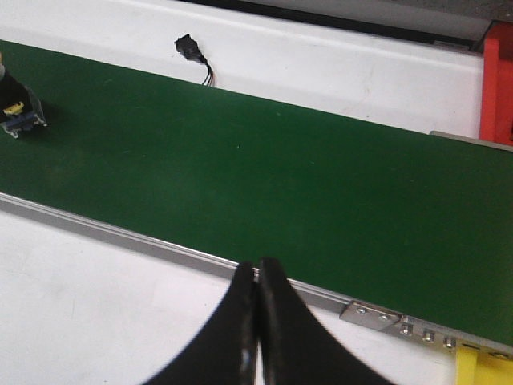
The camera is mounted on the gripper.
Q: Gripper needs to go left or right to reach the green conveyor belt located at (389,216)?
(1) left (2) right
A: 2
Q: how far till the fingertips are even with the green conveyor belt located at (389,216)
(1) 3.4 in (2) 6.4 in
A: 2
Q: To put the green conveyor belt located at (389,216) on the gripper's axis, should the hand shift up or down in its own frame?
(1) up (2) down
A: 2
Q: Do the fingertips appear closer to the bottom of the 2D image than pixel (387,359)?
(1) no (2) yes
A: 1
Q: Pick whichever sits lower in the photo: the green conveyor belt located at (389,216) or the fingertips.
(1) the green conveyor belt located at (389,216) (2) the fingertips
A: 2
